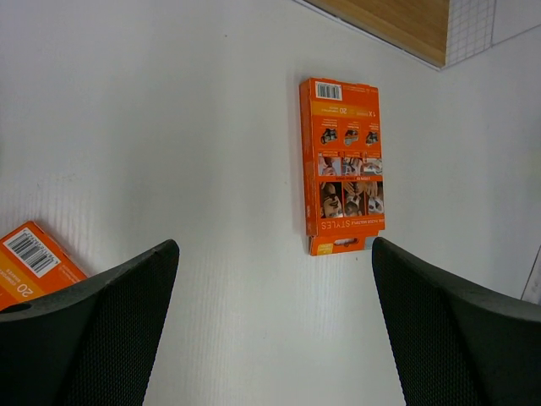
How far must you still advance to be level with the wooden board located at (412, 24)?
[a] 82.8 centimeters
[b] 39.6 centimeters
[b] 39.6 centimeters
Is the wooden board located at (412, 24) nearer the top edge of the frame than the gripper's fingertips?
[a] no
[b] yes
[b] yes
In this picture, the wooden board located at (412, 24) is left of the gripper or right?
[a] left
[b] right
[b] right
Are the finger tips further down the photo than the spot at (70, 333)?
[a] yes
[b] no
[b] no
